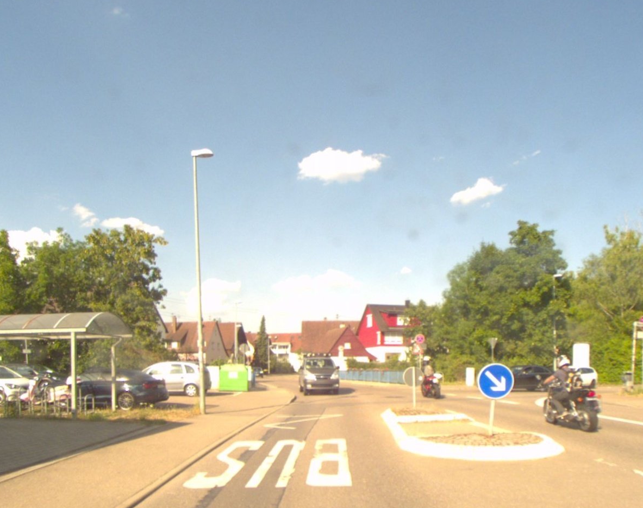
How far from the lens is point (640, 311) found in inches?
1838

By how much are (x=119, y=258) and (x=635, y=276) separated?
4241cm

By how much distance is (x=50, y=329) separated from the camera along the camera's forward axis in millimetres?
13193

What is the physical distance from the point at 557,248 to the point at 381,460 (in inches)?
1469

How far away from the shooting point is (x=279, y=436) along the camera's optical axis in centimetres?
1110

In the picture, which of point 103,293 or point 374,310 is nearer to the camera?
point 103,293

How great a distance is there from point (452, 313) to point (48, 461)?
3738cm

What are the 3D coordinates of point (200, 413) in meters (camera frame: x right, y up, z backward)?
(-3.75, -4.87, -14.48)

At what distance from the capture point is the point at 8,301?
33120 mm

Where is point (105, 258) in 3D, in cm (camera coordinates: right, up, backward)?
(-1582, -44, -3657)

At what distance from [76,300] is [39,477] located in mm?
31842

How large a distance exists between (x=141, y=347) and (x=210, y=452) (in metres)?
28.2

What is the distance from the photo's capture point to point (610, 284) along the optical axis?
151ft

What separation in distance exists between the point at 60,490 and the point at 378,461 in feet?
16.1

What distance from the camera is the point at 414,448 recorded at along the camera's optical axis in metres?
8.21

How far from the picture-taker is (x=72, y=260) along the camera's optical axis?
3591 centimetres

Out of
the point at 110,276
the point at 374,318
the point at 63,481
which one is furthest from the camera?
the point at 374,318

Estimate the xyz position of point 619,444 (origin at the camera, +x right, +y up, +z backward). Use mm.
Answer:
(5502, -3481, -8747)

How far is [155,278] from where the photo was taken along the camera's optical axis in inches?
1486

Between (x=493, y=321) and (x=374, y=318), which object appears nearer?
(x=493, y=321)

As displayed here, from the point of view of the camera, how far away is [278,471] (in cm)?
723

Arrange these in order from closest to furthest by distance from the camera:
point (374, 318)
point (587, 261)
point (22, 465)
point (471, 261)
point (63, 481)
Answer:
point (63, 481), point (22, 465), point (471, 261), point (587, 261), point (374, 318)
